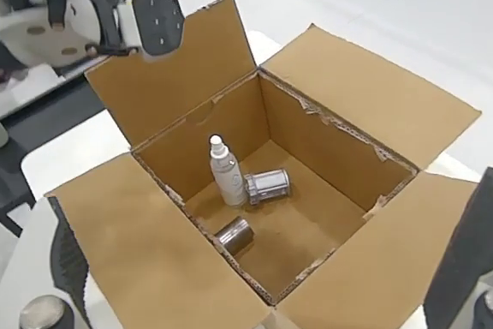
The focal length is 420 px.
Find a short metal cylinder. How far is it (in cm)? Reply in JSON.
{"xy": [266, 185], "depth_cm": 63.0}
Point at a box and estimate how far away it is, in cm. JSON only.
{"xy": [342, 258], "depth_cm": 41.9}
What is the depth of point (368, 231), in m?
0.43
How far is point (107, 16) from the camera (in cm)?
33.2
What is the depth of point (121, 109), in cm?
53.3
